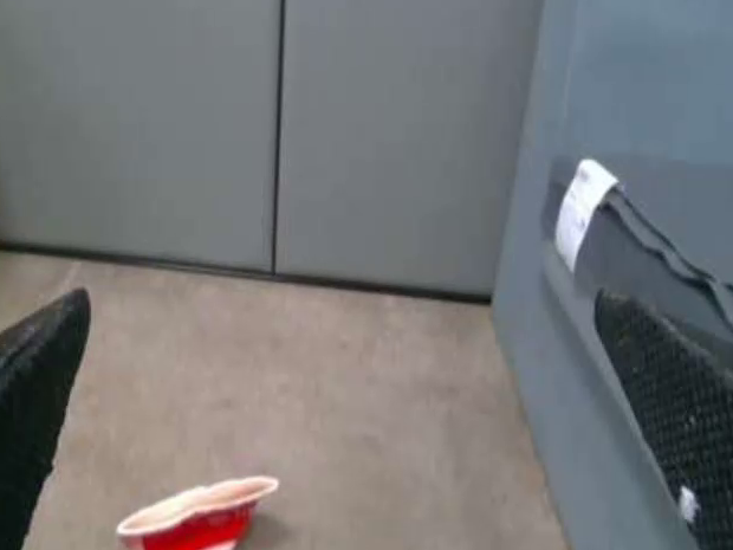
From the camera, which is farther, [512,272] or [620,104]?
[512,272]

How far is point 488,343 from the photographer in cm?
101.9

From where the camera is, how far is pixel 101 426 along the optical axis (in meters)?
0.725

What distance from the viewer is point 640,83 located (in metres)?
0.773

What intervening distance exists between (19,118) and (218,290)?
44.2 cm

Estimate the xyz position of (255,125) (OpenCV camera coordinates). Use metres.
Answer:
(-0.197, -0.197, 1.002)

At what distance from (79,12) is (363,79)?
49.3cm

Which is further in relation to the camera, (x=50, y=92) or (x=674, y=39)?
(x=50, y=92)

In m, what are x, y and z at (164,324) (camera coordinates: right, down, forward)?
(-0.336, 0.061, 0.920)

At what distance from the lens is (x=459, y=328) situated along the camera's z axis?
1.048 metres

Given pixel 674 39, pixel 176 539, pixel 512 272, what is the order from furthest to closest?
1. pixel 512 272
2. pixel 674 39
3. pixel 176 539

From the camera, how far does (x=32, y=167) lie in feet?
3.359

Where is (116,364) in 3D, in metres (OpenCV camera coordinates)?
(-0.378, 0.101, 0.822)

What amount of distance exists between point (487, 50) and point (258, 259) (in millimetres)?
487

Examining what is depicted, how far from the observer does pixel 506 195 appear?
41.17 inches

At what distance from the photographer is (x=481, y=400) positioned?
0.890 metres

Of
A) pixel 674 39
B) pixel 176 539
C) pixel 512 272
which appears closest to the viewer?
pixel 176 539

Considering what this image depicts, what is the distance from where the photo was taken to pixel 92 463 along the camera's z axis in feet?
2.206

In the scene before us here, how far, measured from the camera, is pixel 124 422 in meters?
0.736

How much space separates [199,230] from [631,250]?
75.4 centimetres

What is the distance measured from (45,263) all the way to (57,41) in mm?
303

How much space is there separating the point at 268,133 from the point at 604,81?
526mm

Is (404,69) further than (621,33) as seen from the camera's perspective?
Yes
